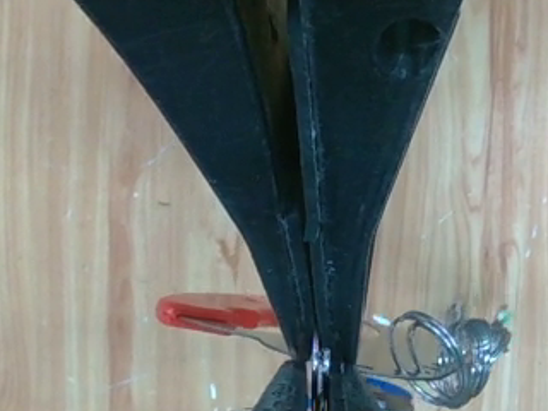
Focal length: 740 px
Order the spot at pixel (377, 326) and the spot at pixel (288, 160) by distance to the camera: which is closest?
The spot at pixel (288, 160) is closer to the camera.
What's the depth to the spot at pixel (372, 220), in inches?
About 4.6in from the camera.
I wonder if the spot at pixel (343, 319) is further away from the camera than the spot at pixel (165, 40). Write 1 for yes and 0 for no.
1
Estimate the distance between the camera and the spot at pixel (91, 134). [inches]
About 16.8in from the camera.
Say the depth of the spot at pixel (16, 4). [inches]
17.4in.
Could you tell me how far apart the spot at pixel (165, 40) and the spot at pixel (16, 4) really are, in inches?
That's roughly 15.1in.
